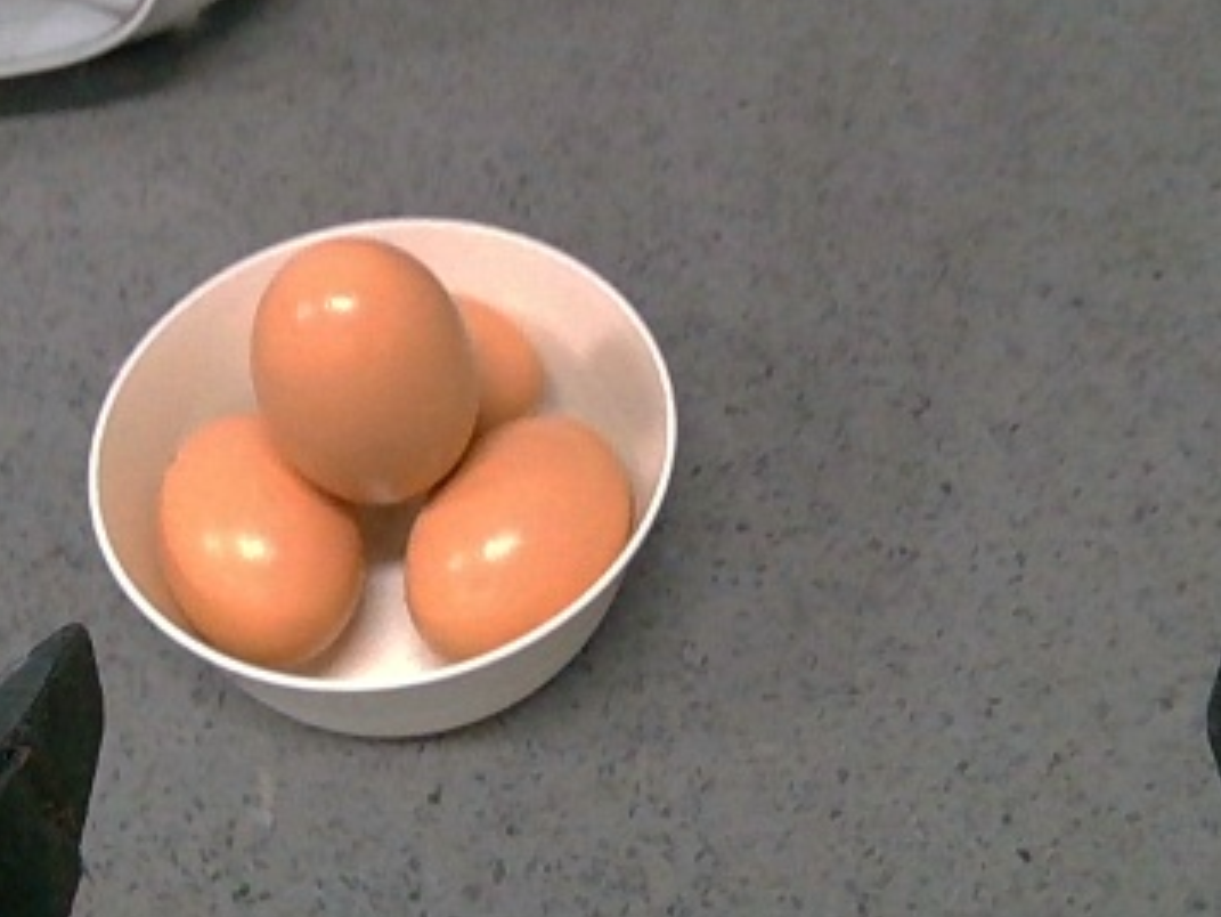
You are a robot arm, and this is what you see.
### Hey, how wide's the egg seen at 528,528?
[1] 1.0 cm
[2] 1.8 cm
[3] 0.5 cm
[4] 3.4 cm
4

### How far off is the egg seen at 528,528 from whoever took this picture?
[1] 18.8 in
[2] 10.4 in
2

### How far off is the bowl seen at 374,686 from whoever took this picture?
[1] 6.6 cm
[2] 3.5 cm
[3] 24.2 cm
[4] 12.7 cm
3

